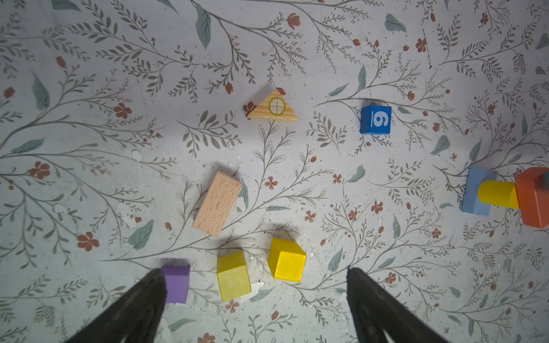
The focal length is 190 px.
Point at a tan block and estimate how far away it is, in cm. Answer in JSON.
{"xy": [217, 203], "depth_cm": 20.1}
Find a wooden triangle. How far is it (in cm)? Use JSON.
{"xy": [273, 106], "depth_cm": 20.4}
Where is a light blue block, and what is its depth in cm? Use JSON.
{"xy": [473, 191], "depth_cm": 26.6}
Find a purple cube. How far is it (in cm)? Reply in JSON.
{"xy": [177, 283], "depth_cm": 19.7}
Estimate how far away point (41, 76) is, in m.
0.178
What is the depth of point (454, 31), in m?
0.254
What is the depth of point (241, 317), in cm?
22.9
